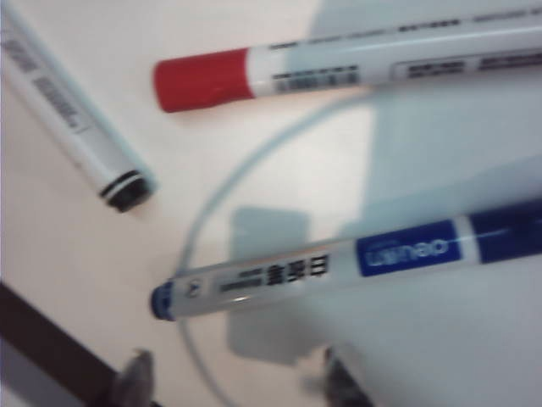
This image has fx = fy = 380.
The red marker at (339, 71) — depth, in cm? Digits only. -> 10.5
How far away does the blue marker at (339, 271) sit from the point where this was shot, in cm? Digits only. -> 12.2
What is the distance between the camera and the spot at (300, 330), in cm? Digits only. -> 14.6
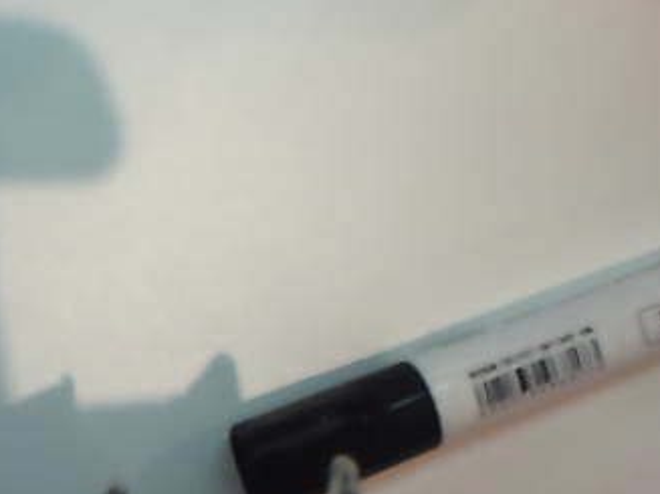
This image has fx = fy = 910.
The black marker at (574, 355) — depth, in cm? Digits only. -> 15.5
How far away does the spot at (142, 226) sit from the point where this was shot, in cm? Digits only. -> 14.8
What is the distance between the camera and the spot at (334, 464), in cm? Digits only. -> 14.5
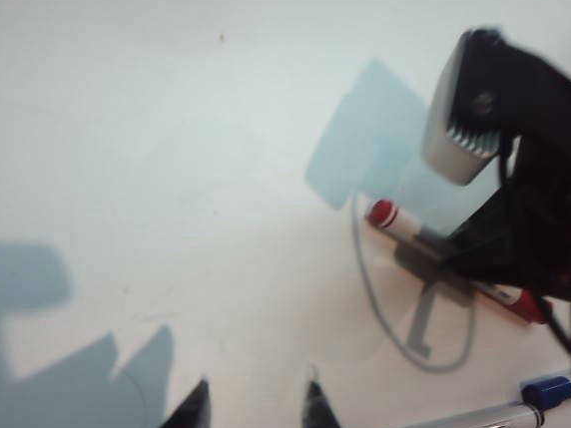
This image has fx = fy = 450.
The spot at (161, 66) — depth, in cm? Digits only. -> 24.2
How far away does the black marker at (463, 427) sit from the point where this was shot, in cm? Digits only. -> 24.0
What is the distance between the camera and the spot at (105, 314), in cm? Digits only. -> 20.0
